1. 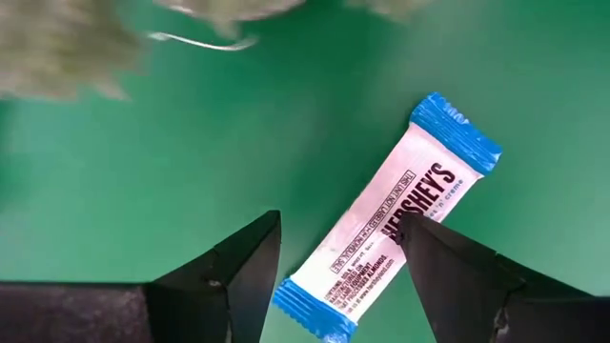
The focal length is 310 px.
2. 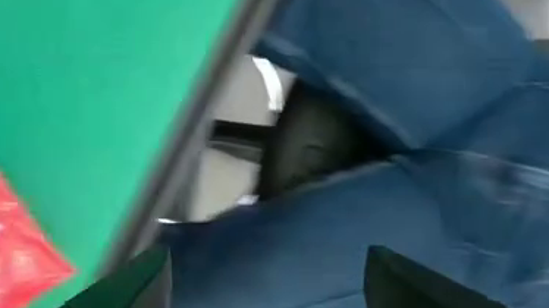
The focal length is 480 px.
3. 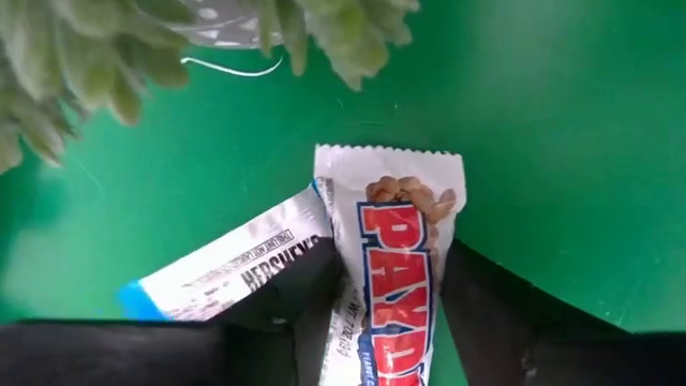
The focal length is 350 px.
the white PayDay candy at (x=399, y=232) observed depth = 9 cm
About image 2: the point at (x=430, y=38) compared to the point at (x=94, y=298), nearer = The point at (x=94, y=298)
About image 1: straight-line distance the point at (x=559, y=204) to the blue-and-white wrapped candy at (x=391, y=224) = 5 cm
